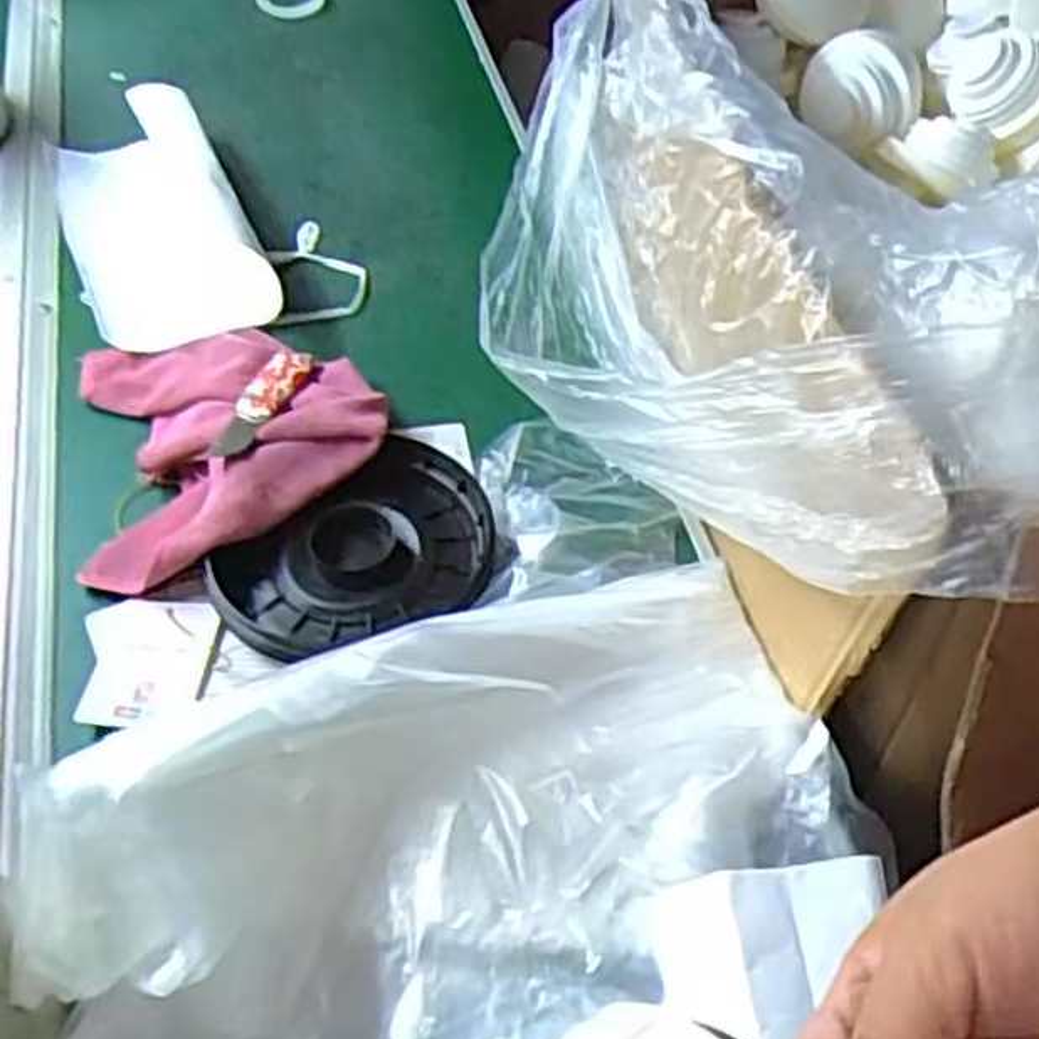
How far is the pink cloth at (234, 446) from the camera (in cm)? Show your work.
Edges: (80, 396), (386, 398)
True size ≈ 16.9 cm
Apparent size = sqrt((386 - 80)^2 + (398 - 396)^2) = 306 px
Focal length ≈ 1110 px
Distance = focal length * true size / apparent size = 1110 * 16.9 / 306 = 61.3 cm
